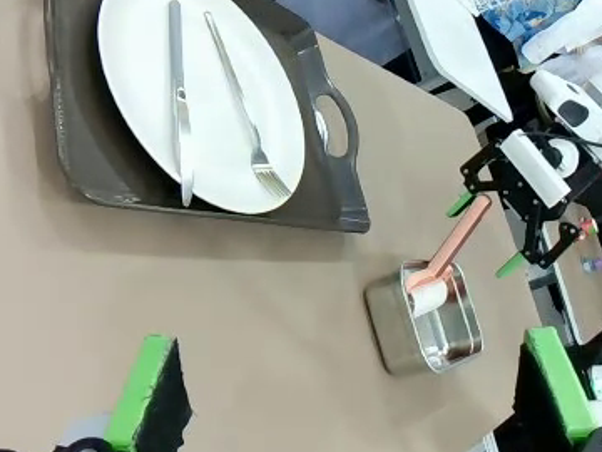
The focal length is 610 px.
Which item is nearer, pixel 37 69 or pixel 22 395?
pixel 22 395

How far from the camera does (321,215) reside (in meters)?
0.650

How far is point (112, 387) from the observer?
38.0 centimetres

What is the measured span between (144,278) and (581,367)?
74.47 inches

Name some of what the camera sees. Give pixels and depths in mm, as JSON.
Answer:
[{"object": "tray", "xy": [77, 153], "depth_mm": 417}]

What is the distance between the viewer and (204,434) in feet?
1.390

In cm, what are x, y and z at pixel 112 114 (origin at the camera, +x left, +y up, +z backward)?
(14.9, 8.5, -45.7)

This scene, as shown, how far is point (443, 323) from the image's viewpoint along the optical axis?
772 millimetres

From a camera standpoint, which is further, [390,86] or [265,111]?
[390,86]

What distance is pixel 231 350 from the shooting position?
0.477 m

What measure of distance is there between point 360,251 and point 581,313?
5.501 ft

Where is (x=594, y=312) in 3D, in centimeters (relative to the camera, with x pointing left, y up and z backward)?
(-117.2, -36.4, -223.5)

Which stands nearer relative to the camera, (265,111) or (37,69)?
(37,69)

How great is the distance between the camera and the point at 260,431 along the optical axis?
18.45 inches

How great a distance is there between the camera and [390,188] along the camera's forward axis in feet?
2.690

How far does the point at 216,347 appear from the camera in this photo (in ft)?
1.531

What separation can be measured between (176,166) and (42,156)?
0.111m

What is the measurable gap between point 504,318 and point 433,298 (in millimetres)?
358
